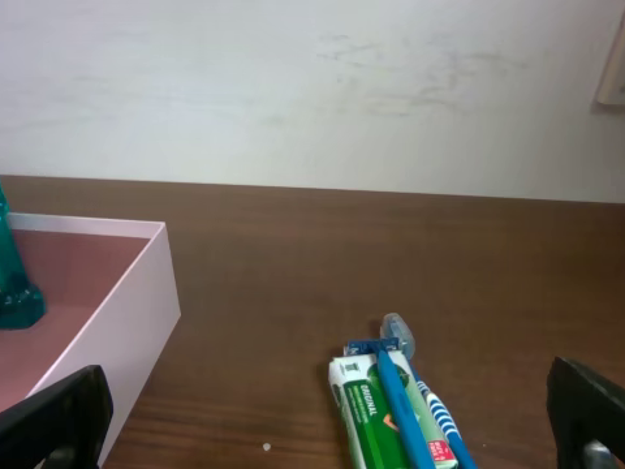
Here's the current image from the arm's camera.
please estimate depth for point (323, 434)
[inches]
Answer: 10.9
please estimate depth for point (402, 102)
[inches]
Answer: 22.1
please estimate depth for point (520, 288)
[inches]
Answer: 16.8
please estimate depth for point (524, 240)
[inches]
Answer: 20.2
